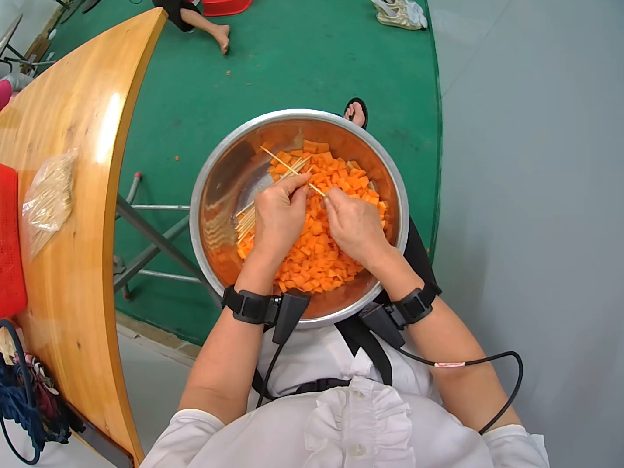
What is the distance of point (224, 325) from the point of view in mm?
290

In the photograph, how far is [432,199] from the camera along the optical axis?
0.93 metres

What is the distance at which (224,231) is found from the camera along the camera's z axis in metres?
0.39

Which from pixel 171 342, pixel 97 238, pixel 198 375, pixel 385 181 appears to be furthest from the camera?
pixel 171 342

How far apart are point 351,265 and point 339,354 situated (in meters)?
0.14

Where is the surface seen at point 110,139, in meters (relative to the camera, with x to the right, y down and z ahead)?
(-0.234, -0.113, 0.236)

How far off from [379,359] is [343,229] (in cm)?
18.5

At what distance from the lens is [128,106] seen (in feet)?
0.80

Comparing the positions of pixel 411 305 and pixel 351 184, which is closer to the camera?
pixel 411 305

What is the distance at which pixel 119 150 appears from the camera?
9.62 inches

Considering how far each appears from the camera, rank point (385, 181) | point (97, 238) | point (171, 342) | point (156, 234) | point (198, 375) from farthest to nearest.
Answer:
point (171, 342)
point (156, 234)
point (385, 181)
point (198, 375)
point (97, 238)

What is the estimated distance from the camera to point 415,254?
0.45 m

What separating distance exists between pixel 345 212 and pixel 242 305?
16.3 centimetres

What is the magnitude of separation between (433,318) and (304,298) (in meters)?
0.16

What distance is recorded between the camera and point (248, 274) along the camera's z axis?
0.30 meters

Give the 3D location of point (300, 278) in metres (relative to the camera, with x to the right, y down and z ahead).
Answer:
(-0.017, 0.068, 0.407)

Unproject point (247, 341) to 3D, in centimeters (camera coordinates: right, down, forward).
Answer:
(-7.5, 12.5, 29.0)

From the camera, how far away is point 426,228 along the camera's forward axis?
3.065 feet

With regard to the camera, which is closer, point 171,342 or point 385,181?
point 385,181

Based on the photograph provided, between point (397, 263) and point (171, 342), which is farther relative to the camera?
point (171, 342)

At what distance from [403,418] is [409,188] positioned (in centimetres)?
89.8

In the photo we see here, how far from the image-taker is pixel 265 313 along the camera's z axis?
0.31 metres

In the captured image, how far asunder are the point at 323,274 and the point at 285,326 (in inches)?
4.68
